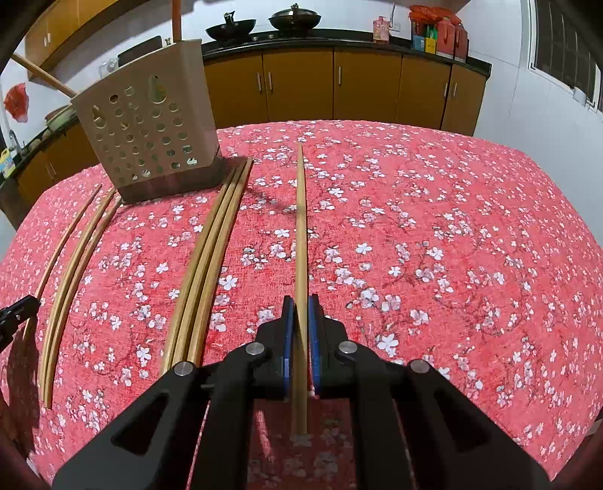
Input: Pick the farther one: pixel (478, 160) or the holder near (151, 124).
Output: pixel (478, 160)
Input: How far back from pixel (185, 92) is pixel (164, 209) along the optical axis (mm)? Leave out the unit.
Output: 59
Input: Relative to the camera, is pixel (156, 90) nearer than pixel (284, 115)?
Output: Yes.
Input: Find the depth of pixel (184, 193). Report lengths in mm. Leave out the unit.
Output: 213
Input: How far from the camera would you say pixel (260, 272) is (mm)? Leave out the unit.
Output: 148
